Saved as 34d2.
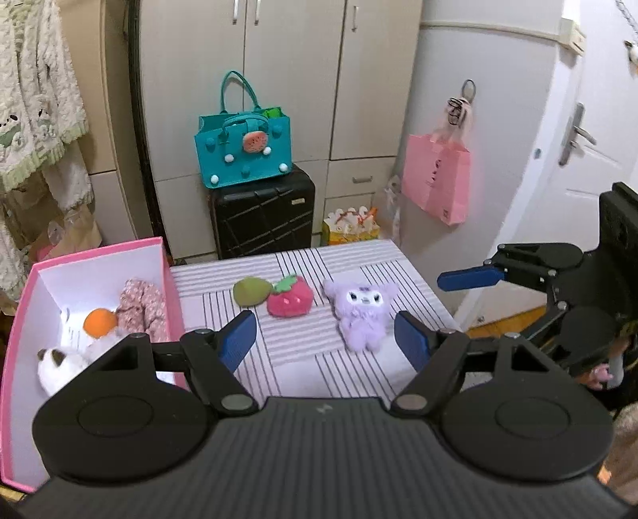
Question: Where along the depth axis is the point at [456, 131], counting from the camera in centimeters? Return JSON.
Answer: {"result_cm": 87.5}

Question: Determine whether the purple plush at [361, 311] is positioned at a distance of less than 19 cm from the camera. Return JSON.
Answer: {"result": false}

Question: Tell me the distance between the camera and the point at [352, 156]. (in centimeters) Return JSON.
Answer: {"result_cm": 119.2}

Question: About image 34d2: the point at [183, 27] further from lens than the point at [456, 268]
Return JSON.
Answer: {"result": false}

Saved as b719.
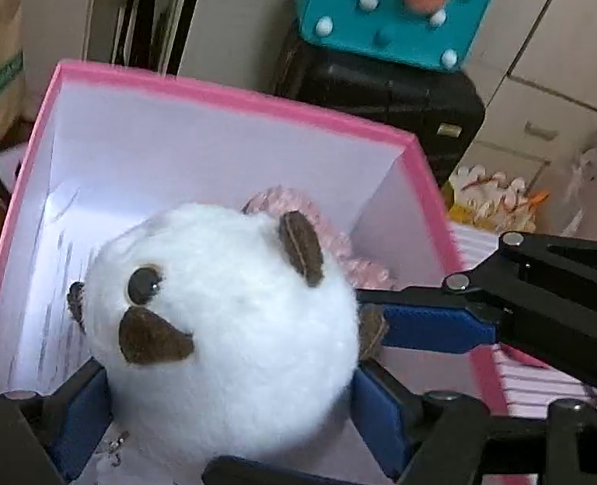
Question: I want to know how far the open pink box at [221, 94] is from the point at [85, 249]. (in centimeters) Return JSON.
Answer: {"result_cm": 11.8}

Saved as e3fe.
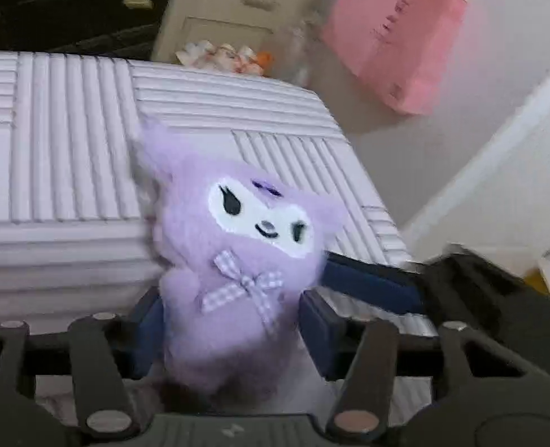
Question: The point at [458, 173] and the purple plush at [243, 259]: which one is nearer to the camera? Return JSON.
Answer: {"result": "purple plush at [243, 259]"}

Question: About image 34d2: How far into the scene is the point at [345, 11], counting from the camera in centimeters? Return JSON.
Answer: {"result_cm": 78.9}

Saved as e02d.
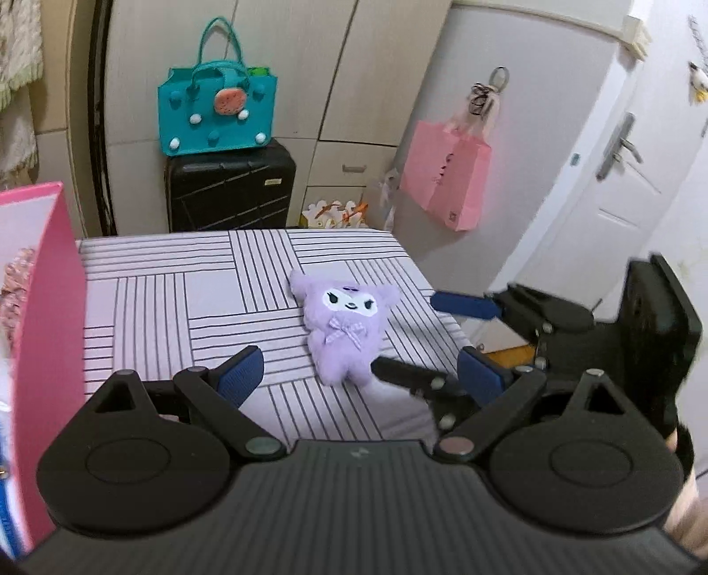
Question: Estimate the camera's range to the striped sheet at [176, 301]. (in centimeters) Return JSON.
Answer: {"result_cm": 26.0}

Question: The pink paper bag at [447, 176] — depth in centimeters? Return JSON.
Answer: {"result_cm": 88.6}

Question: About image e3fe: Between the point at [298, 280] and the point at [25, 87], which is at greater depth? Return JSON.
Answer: {"result": "point at [25, 87]"}

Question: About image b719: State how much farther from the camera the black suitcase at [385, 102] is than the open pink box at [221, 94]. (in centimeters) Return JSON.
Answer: {"result_cm": 60.2}

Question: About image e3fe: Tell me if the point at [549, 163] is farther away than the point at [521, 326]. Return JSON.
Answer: {"result": true}

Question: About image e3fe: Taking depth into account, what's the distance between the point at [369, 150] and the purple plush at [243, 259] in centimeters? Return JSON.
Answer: {"result_cm": 81.7}

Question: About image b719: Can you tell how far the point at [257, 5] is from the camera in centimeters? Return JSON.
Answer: {"result_cm": 96.5}

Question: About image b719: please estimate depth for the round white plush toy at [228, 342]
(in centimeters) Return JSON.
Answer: {"result_cm": 11.9}

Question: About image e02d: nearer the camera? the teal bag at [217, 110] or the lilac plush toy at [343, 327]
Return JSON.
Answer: {"result": "lilac plush toy"}

